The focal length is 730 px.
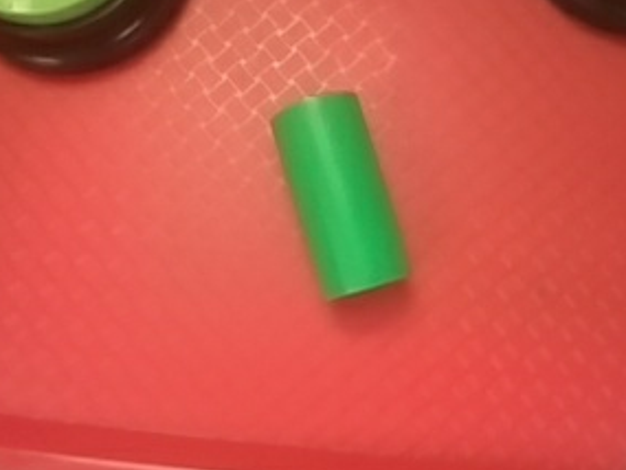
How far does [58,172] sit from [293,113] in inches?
3.44

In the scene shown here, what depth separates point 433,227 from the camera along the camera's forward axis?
9.73 inches

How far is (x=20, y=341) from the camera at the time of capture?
9.88 inches

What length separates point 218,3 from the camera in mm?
261

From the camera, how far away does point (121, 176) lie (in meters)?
0.255

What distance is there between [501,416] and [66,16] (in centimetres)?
19.4

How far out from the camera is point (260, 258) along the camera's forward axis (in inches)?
9.81

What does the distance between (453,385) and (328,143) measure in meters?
0.091

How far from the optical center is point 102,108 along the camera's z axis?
25.9cm

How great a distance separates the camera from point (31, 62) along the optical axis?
0.843 ft

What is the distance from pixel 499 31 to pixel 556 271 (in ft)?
0.284

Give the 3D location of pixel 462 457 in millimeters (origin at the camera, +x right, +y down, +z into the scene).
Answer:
(50, 75, 238)

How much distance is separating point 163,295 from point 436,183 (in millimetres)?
101

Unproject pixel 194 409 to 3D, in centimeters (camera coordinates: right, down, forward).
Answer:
(-4.0, 5.9, 24.5)

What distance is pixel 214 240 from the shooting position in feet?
0.822

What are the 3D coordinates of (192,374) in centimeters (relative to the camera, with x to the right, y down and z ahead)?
(-4.1, 4.7, 24.6)

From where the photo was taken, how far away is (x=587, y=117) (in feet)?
0.818

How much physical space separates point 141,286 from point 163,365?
2.8 centimetres
